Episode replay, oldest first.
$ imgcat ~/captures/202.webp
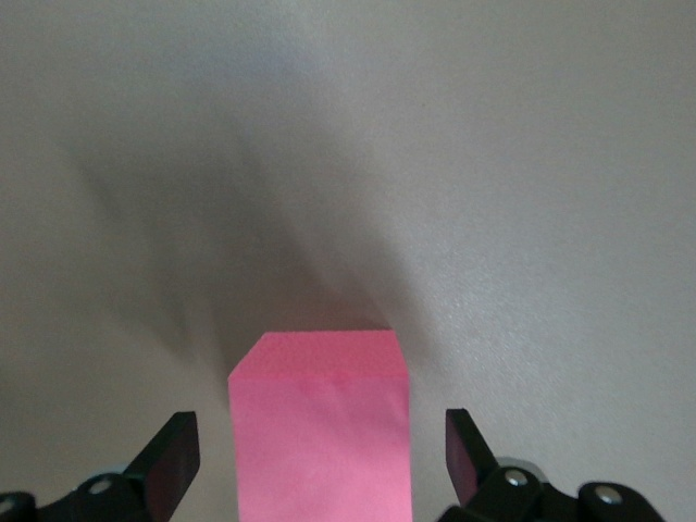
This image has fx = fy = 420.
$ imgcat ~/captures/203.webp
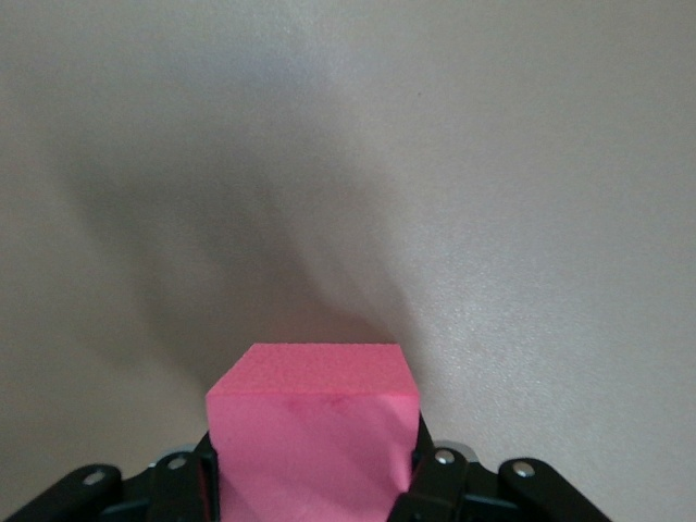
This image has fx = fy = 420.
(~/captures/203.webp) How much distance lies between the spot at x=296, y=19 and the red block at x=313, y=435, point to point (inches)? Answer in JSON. {"result_in": 6.0}
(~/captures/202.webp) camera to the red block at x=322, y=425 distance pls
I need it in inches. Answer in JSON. {"result_in": 5.3}
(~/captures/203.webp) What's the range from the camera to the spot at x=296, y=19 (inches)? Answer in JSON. {"result_in": 6.5}
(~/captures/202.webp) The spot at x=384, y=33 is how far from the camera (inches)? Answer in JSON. {"result_in": 7.1}
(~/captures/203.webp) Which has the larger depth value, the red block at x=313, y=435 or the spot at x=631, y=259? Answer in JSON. {"result": "spot at x=631, y=259"}
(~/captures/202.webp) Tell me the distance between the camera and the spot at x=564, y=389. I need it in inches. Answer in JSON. {"result_in": 7.7}
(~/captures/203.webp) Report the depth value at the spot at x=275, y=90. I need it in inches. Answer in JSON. {"result_in": 6.6}
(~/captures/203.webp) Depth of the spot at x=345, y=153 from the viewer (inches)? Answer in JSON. {"result_in": 6.6}
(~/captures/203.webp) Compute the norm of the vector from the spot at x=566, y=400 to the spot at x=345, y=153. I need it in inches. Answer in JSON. {"result_in": 5.3}
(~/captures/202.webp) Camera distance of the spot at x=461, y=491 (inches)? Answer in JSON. {"result_in": 5.0}
